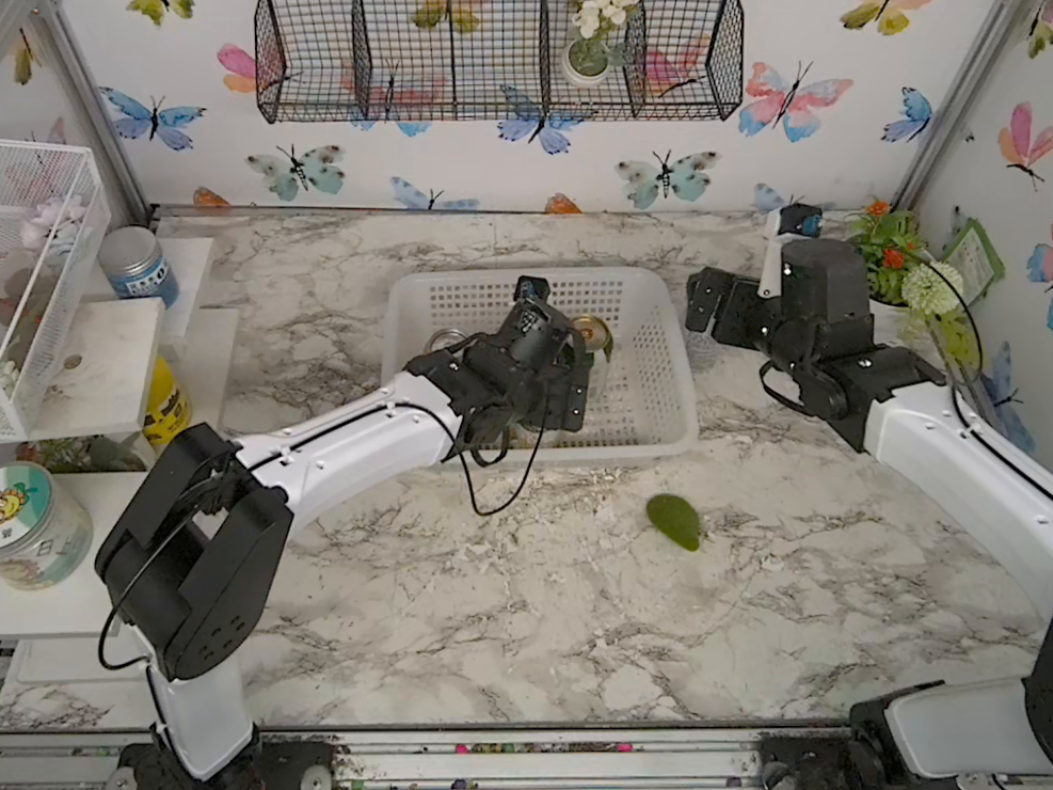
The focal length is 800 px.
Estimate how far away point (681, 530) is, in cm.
89.8
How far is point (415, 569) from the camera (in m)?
0.887
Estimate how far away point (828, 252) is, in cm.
66.6
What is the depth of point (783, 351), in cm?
70.5
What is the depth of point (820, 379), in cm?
63.3
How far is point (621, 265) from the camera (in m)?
1.174
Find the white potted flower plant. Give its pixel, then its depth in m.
(904, 282), 0.962 m
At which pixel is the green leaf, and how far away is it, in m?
(679, 522), 0.911 m
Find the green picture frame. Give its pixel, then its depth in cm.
(974, 252), 110.4 cm
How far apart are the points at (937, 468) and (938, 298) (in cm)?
46.5
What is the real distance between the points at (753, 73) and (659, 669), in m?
0.753
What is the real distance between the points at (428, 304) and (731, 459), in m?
0.421
